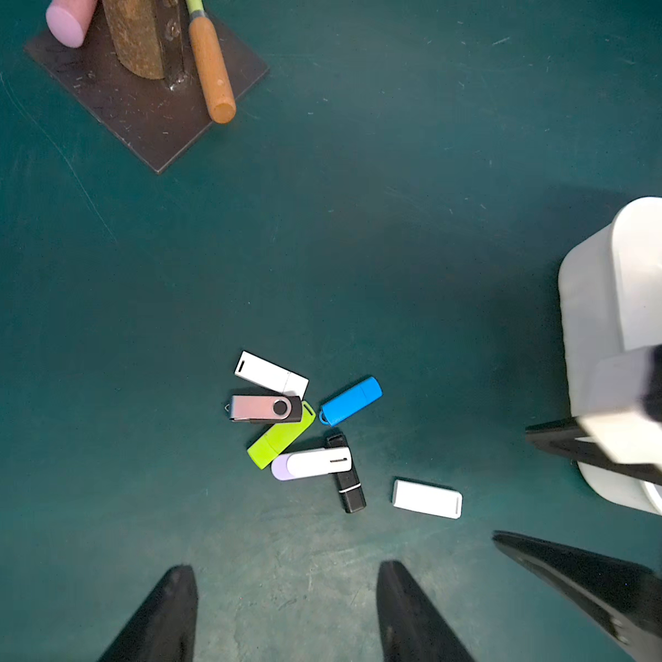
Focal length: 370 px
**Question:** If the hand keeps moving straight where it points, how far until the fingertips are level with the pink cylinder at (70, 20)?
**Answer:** It's 28.5 cm.

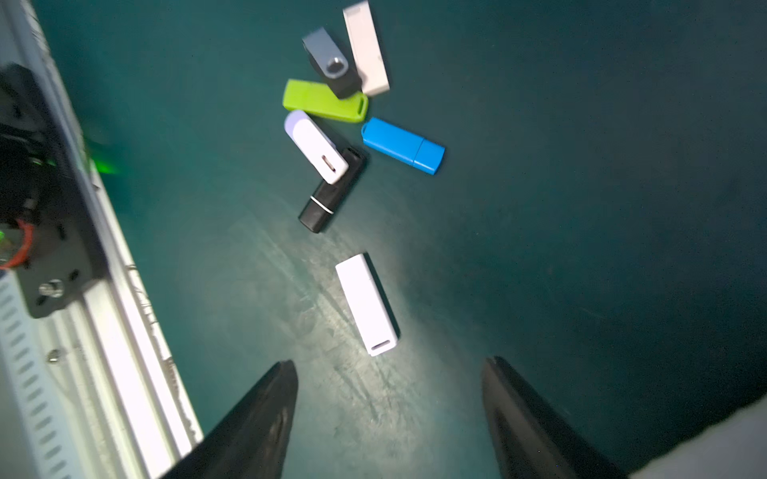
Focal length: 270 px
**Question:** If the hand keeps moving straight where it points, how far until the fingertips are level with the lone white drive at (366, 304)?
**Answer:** It's 6.8 cm.

